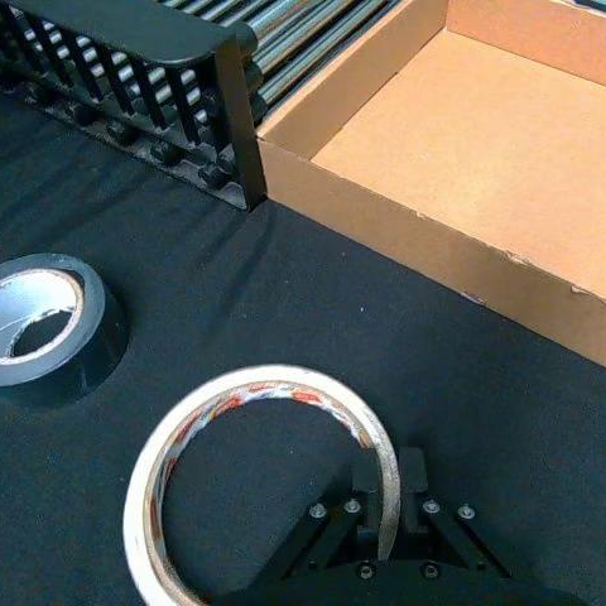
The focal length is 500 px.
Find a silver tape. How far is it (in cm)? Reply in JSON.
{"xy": [94, 333], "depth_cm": 18.7}
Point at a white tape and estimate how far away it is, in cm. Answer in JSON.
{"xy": [221, 397], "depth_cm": 19.3}
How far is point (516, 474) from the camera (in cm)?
18.5
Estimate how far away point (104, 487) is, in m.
0.180
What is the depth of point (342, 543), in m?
0.142
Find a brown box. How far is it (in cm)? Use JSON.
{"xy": [520, 152], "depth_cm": 28.0}
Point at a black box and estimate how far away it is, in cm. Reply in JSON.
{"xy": [140, 32], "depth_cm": 18.1}
